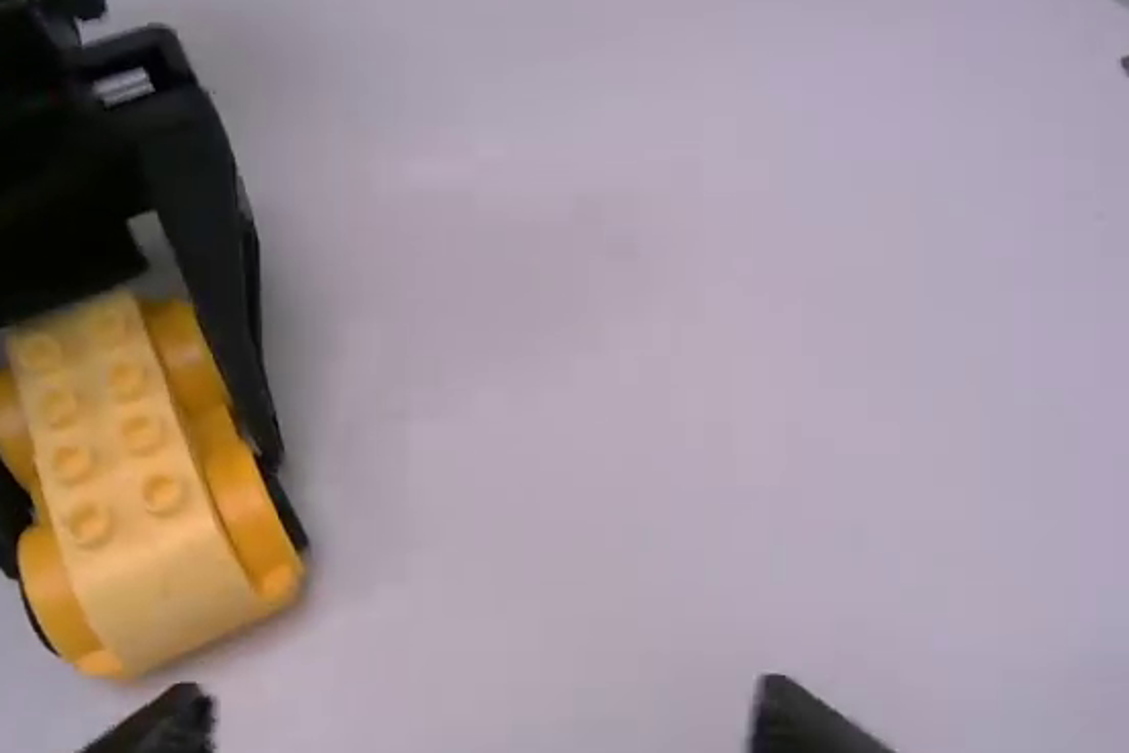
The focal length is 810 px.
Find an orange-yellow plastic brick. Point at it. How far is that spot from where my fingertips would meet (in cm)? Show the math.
Where the fingertips would meet: at (482, 725), depth ≈ 9.5 cm
Orange-yellow plastic brick: at (158, 549), depth ≈ 17.5 cm
Ahead = object depth - fingertip depth = 17.5 - 9.5 = 8.0 cm
Right of the fingertips ≈ -7.0 cm
Down from the fingertips ≈ -0.9 cm
Distance = √(ahead² + right² + down²) = √(8.0² + (-7.0)² + (-0.9)²) = 10.7 cm
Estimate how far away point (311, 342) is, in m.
0.240
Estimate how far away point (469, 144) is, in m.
0.279
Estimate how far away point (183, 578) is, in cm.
17.6
